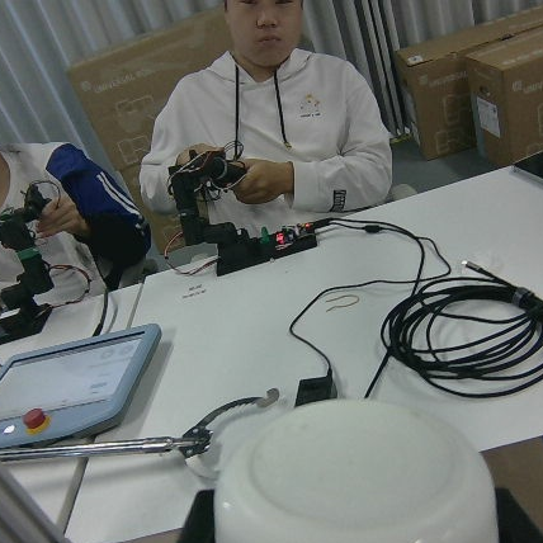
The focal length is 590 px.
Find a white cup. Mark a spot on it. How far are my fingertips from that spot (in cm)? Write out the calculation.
Where the fingertips would meet: pixel (351, 516), depth: about 16.0 cm
White cup: pixel (358, 501), depth: about 11.2 cm
Forward = object depth - fingertip depth = 11.2 - 16.0 = -4.8 cm
Right of the fingertips: about -0.2 cm
Down from the fingertips: about -2.0 cm
Distance = sqrt(forward^2 + right^2 + down^2) = sqrt((-4.8)^2 + (-0.2)^2 + (-2.0)^2) = 5.2 cm
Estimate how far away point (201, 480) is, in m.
0.704
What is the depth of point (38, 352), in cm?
100.5
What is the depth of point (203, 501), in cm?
14.5
